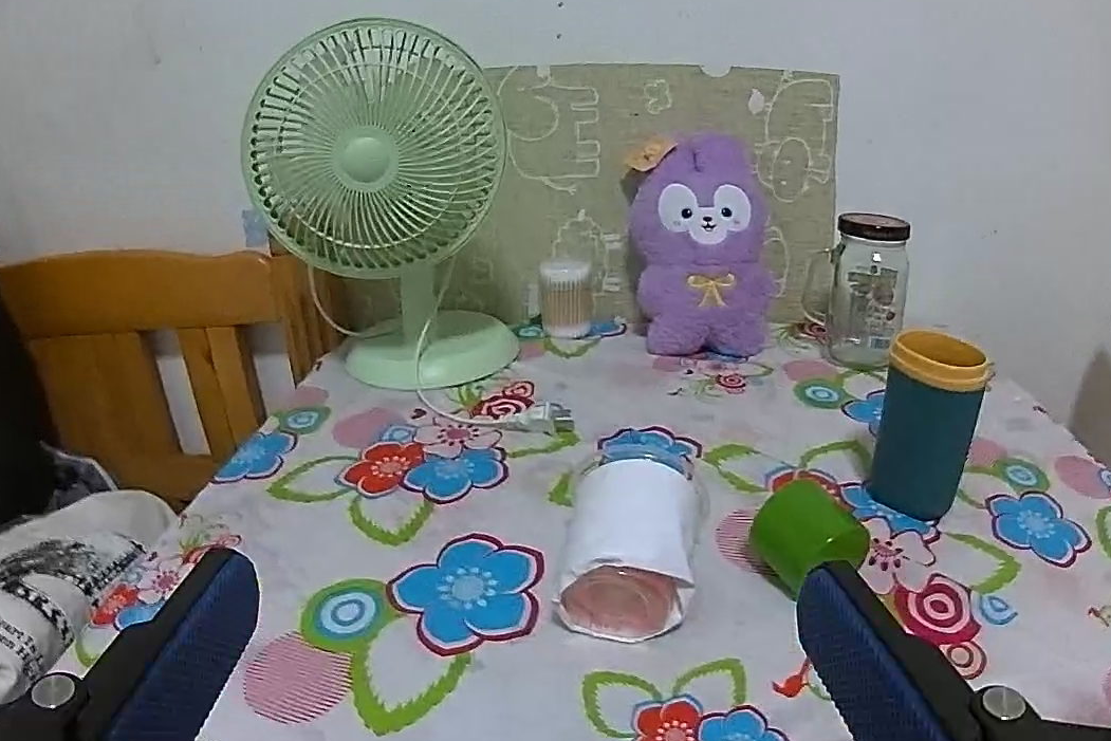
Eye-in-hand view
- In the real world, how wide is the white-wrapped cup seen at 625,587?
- 5.7 cm
